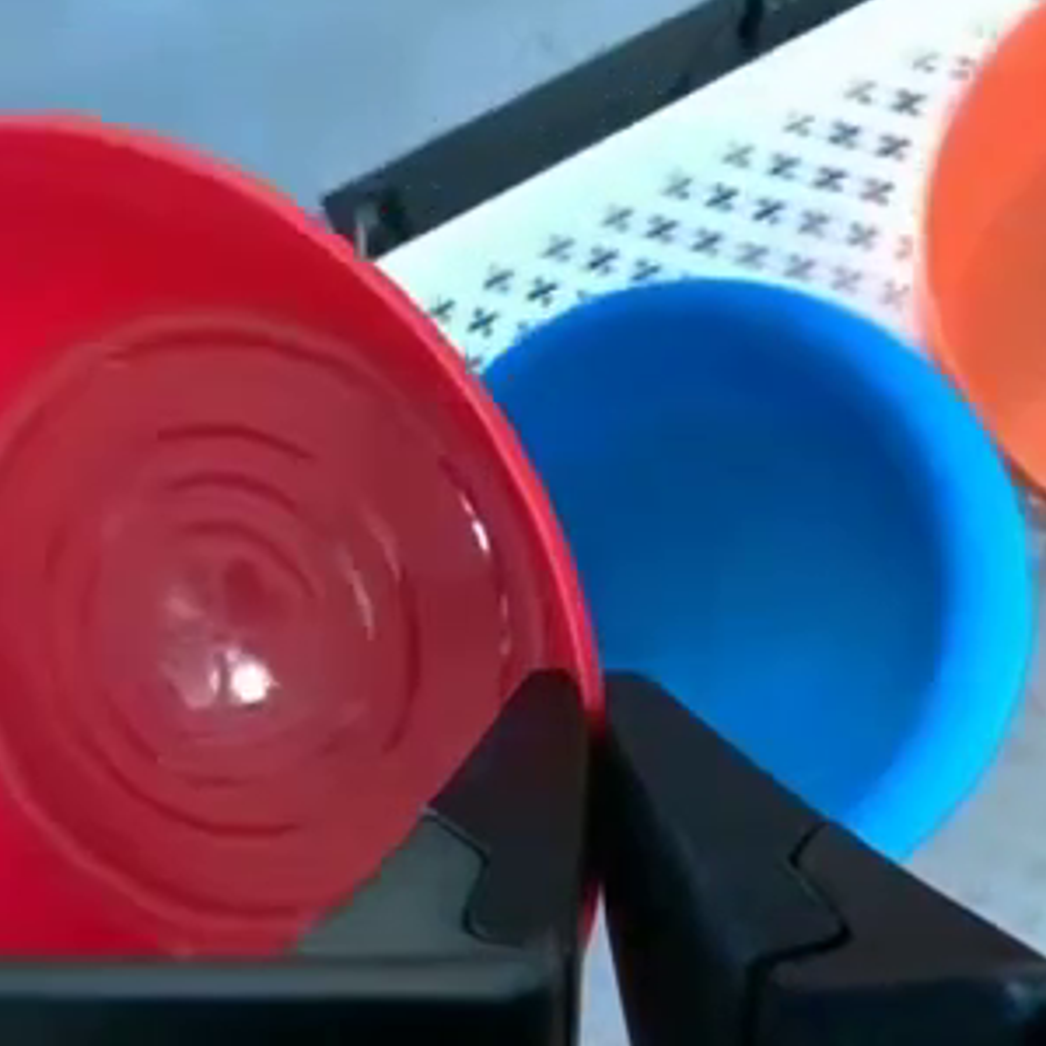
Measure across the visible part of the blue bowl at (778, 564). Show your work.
True size ≈ 11.8 cm
Edges: (515, 349), (1022, 680)
Apparent size = √((1022 − 515)² + (680 − 349)²) = 605 px
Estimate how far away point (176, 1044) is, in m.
0.04
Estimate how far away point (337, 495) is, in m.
0.14
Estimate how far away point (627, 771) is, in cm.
8.6
